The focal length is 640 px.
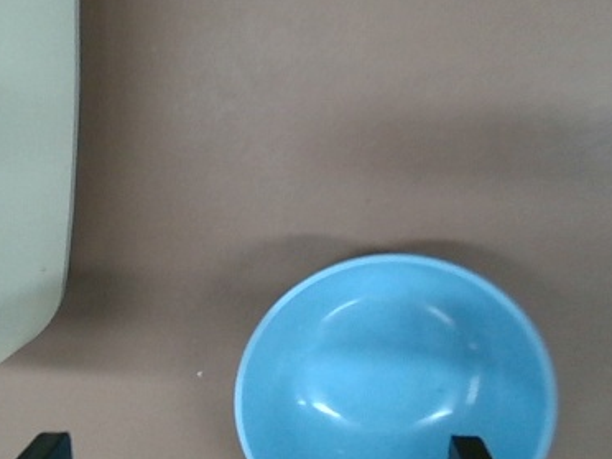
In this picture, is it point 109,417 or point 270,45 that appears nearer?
point 270,45

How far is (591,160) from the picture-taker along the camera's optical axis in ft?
0.98

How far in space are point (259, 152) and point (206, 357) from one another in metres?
0.11

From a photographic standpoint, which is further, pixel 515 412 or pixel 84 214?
pixel 84 214

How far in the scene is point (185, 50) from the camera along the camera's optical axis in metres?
0.30

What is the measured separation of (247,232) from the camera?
31.2 cm

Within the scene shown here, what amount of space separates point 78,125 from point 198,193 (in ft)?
0.21

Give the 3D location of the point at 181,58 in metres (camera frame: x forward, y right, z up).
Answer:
(0.298, -0.058, 0.080)

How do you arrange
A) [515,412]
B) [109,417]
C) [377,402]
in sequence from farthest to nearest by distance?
[109,417]
[377,402]
[515,412]

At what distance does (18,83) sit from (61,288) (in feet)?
0.35

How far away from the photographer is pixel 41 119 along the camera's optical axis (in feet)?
0.80

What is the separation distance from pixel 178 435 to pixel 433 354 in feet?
0.46

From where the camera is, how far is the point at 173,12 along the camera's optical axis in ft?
0.97

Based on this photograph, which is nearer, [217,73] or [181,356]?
[217,73]

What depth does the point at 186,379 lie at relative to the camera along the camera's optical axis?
0.33m

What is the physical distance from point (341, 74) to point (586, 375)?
0.19 m

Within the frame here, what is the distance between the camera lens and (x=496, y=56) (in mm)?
292

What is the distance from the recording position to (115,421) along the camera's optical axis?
333mm

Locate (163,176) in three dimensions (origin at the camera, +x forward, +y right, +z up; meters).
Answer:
(0.308, -0.069, 0.025)

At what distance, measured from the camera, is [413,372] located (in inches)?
11.98

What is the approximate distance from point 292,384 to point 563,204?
15.4cm

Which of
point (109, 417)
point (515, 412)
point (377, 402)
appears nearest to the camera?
point (515, 412)

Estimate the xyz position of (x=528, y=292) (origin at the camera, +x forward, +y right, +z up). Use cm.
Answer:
(31.1, 10.9, -3.0)
